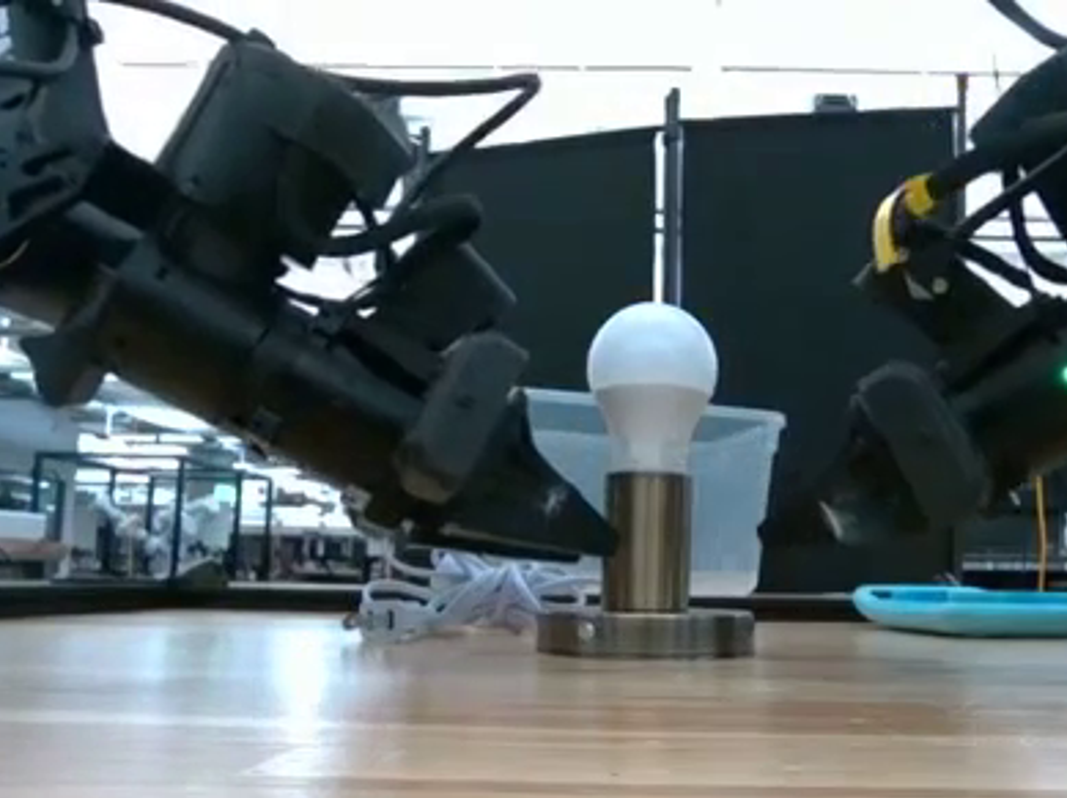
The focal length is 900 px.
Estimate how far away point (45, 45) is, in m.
0.35
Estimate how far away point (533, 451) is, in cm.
34.7
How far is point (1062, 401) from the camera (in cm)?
32.4
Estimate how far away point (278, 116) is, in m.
0.31
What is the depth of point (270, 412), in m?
0.33
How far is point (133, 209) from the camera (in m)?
0.33
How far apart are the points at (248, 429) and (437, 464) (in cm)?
9.0
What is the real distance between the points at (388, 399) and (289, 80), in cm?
11.4
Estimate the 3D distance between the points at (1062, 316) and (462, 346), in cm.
21.4
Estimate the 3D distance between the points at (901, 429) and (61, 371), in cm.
28.9
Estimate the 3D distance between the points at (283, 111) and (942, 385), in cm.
24.4
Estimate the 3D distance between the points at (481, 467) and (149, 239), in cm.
15.1
